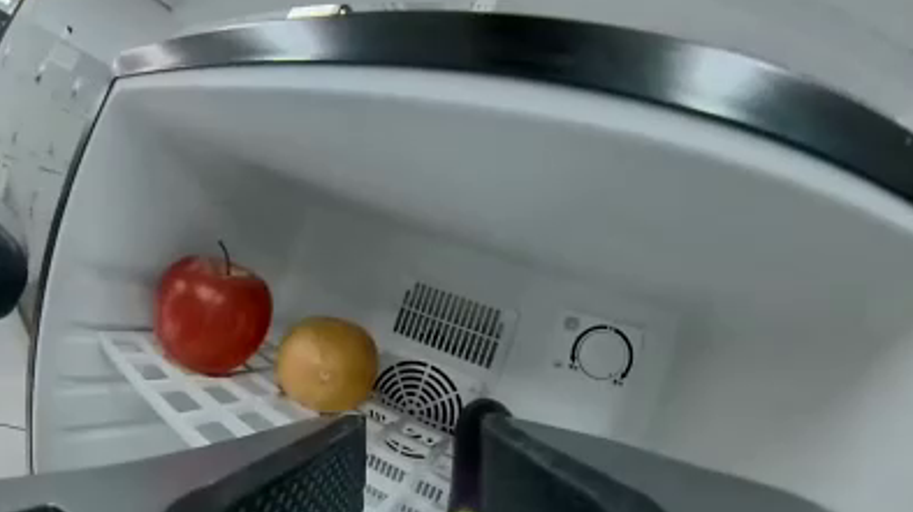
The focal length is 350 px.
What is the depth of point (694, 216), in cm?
8.2
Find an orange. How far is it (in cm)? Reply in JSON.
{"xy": [327, 362], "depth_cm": 19.1}
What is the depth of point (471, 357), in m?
0.266
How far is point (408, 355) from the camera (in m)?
0.282
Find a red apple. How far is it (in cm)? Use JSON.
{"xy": [216, 313], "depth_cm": 18.9}
